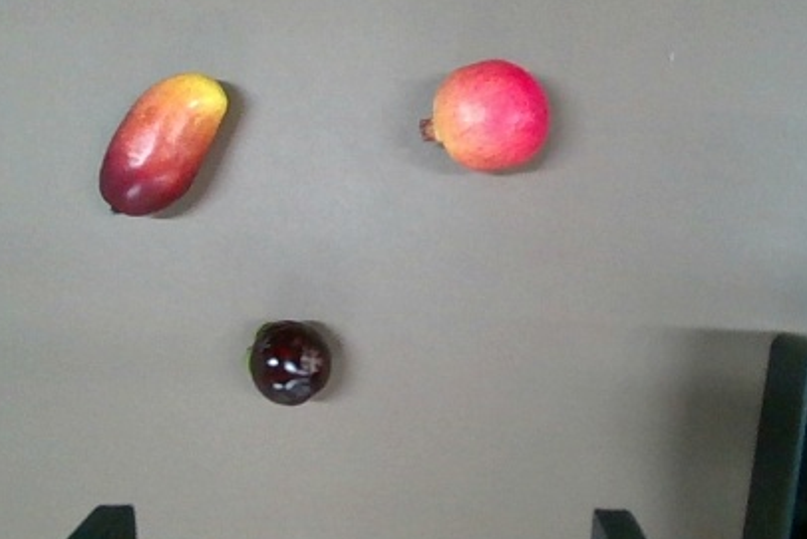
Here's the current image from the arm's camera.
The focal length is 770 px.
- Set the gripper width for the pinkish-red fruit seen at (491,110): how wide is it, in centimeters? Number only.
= 7.8
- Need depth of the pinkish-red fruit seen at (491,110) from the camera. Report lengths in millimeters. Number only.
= 498
